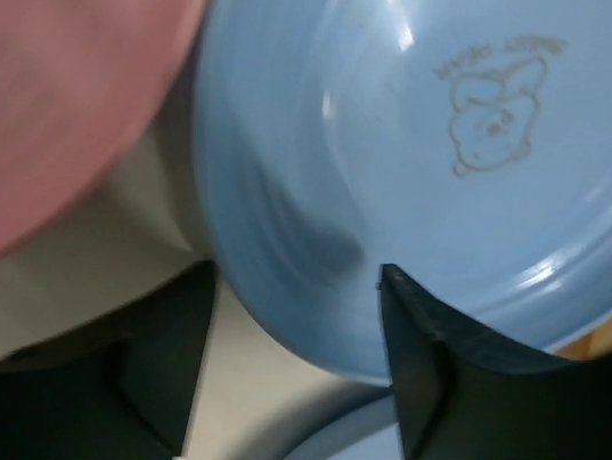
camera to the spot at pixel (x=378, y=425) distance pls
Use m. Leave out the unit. 0.188
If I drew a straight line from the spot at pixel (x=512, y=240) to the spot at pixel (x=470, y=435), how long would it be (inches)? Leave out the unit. 5.3
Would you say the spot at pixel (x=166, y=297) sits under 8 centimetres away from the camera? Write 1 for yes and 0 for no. 0
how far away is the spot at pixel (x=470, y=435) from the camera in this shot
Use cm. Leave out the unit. 6.3
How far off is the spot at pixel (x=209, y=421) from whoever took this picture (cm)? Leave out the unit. 18.7
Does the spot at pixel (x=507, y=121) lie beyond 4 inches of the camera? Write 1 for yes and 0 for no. 1
